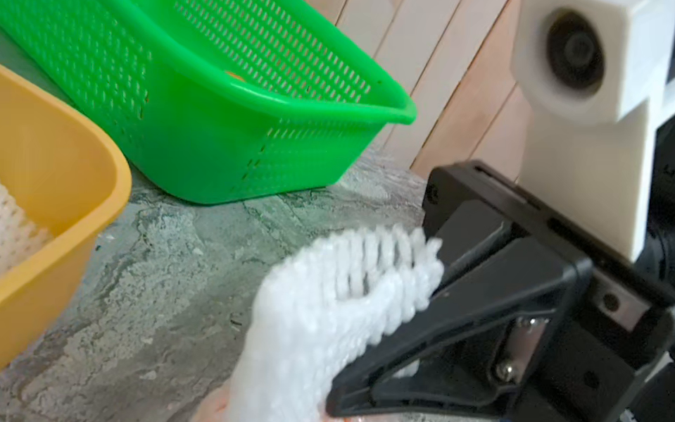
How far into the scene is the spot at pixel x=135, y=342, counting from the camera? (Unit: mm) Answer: 227
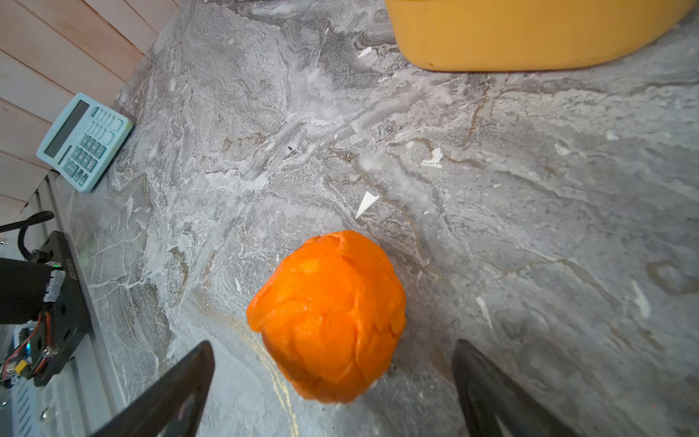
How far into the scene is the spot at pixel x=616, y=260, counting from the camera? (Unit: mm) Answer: 102
